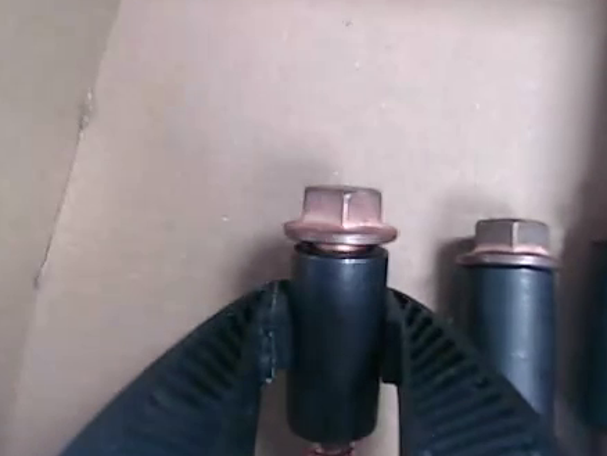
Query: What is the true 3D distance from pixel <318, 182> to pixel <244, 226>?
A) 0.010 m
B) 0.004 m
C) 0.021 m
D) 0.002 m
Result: C)
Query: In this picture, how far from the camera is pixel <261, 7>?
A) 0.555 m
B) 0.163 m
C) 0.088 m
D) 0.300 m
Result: B)
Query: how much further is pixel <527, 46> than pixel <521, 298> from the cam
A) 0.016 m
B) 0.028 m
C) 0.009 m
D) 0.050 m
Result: B)
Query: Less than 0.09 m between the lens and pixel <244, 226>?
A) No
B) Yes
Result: A)
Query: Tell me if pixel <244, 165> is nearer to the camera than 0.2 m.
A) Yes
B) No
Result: A)
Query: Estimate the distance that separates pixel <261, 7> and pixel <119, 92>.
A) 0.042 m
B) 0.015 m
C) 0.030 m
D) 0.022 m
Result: A)
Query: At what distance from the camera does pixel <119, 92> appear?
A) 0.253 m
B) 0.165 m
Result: B)
